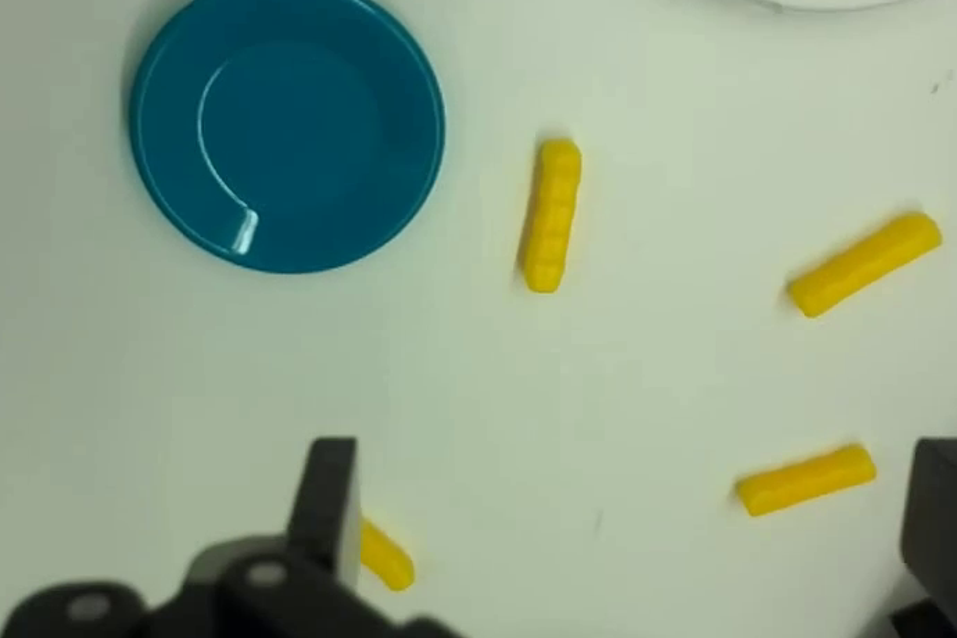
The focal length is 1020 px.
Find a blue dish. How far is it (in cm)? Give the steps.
Location: (289, 114)
Edges: (129, 124), (443, 124)
Size in pixels = 443 − 129 = 314 px
True size ≈ 9.8 cm
Depth = focal length × true size / size in pixels = 1020 × 9.8 / 314 = 31.8 cm
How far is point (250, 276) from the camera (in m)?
0.359
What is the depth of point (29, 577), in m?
0.425
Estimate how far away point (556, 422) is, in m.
0.399
